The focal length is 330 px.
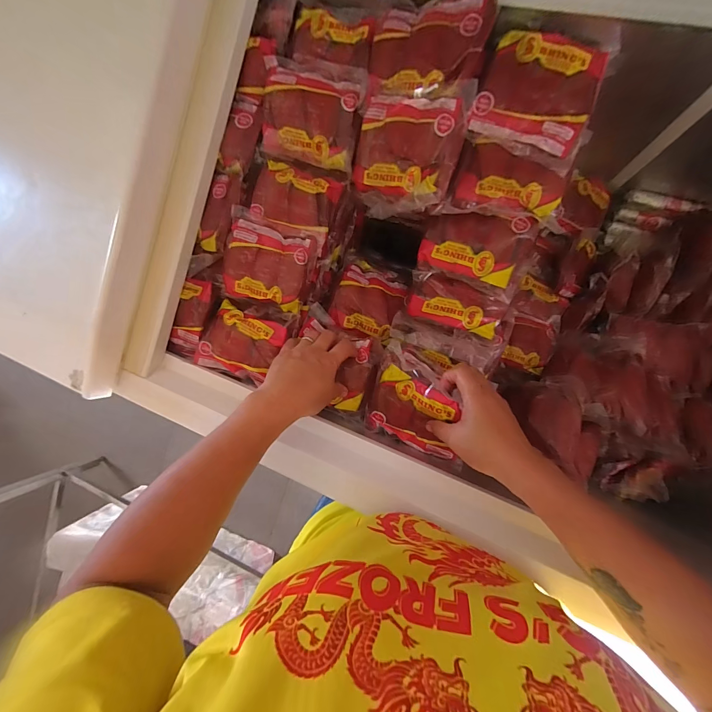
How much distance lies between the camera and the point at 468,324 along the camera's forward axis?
1.398 ft

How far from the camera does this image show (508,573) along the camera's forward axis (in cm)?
28.9

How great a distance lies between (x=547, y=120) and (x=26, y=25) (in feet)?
3.56

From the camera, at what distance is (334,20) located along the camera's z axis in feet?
1.35

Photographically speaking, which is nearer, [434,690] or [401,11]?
[434,690]

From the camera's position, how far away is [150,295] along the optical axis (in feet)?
1.43

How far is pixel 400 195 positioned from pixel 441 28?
0.553 ft

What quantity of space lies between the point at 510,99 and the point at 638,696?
0.51 metres

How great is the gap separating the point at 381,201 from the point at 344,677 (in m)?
0.44

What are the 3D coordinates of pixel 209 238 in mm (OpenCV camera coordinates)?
(-199, -160, 442)

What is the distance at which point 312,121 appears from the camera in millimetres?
419

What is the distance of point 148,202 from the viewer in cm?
39.5

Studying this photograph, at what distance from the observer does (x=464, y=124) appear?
374 millimetres

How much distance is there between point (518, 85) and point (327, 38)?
0.24 meters

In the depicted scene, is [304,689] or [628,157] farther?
[628,157]

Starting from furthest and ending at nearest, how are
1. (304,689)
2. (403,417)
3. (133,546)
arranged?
(403,417), (133,546), (304,689)

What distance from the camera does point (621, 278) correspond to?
55.1cm

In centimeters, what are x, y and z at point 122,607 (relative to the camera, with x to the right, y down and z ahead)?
(-15.8, 17.1, 22.1)

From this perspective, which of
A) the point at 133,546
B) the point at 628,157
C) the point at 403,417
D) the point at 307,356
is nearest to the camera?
the point at 133,546

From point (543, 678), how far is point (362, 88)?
21.76 inches

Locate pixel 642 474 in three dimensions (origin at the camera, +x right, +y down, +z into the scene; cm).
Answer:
(42.1, 17.5, 48.0)

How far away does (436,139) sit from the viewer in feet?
1.24

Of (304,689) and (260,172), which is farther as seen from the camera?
(260,172)
